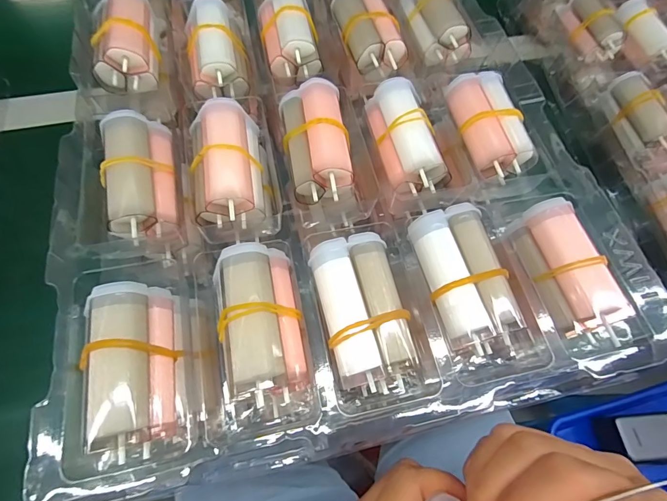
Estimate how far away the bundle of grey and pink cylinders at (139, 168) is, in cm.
19.6
